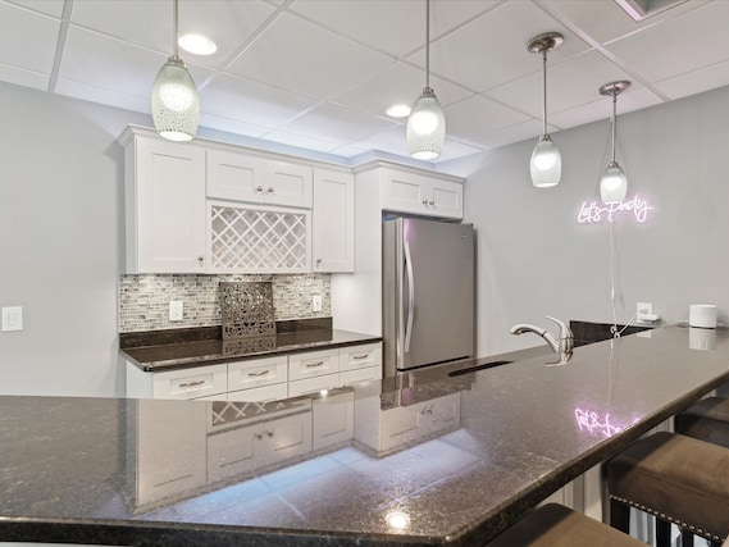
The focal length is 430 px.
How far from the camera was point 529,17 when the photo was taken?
5.72ft

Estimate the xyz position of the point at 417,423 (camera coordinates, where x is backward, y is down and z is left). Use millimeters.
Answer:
(-967, 336, -117)

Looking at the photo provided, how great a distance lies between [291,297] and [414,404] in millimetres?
2415

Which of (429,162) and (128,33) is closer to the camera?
(128,33)

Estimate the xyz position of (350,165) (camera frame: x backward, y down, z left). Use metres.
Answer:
(-3.69, -0.92, 0.12)

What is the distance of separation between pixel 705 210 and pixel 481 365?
163 cm

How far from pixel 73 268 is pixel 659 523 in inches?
118

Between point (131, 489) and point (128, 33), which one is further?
point (128, 33)

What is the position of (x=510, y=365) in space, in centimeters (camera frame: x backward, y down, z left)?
(-165, 35, -55)

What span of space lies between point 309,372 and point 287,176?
137cm

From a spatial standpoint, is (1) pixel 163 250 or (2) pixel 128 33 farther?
(1) pixel 163 250

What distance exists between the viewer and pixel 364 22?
5.80 ft

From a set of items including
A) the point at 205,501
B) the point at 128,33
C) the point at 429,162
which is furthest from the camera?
the point at 429,162

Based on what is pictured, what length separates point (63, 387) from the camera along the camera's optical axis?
247 centimetres

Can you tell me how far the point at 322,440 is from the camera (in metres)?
0.86

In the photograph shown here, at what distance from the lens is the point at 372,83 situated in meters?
2.34

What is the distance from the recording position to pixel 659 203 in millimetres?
2677

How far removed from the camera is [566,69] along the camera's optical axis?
219cm

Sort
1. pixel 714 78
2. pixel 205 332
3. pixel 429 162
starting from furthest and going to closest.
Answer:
pixel 429 162
pixel 205 332
pixel 714 78

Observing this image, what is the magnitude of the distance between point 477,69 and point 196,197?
1.78 meters

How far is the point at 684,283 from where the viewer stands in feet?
8.48

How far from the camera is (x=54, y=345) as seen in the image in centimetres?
244

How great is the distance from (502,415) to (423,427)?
21cm
